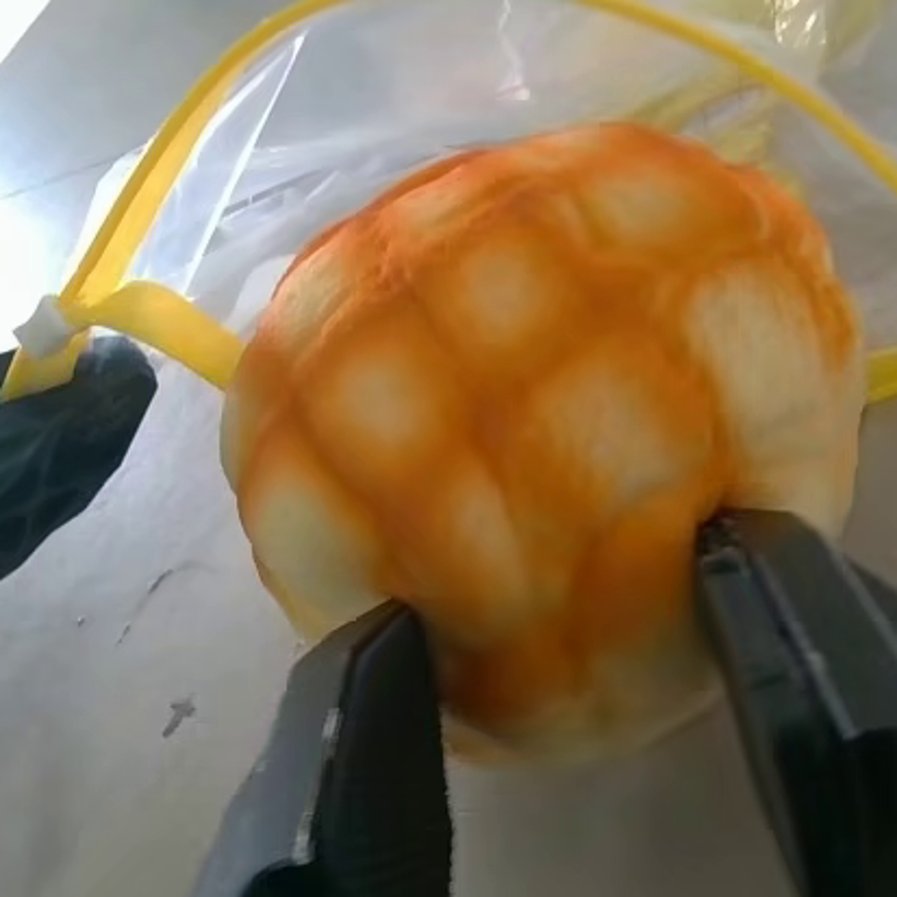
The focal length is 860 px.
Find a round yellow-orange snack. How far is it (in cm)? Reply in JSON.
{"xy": [574, 342], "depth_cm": 8.2}
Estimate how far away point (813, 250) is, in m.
0.096
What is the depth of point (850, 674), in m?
0.063
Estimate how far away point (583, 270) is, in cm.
8.4
